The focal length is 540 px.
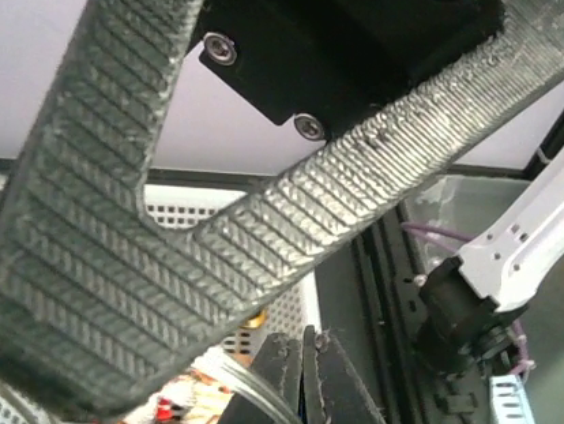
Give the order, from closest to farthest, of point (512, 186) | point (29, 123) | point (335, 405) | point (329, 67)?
1. point (335, 405)
2. point (329, 67)
3. point (29, 123)
4. point (512, 186)

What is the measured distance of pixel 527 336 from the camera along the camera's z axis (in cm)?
62.9

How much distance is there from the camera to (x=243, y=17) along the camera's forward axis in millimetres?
85

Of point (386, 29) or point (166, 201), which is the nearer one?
point (386, 29)

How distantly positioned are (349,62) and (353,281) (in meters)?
0.58

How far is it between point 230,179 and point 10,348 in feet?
2.37

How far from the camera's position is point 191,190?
55.0 cm

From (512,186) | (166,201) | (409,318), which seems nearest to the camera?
(166,201)

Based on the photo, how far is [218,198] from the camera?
557 millimetres

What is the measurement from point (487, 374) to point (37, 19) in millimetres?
639

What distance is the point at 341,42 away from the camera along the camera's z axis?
0.08m

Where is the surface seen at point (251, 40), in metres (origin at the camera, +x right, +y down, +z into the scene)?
(-0.005, -0.029, 0.088)

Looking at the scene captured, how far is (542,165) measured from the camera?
796 mm

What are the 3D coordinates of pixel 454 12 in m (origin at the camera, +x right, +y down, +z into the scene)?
(0.023, -0.026, 0.069)

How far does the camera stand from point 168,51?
0.155 feet

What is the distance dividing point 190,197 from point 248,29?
474mm

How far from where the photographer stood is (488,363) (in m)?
0.60

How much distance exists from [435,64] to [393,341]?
55.8 centimetres

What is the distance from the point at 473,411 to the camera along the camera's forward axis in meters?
0.55

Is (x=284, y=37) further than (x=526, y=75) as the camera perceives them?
Yes

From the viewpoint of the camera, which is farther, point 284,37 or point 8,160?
point 8,160

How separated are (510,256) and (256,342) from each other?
0.26m

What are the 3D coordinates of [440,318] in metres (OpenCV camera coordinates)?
(0.150, 0.100, 0.508)
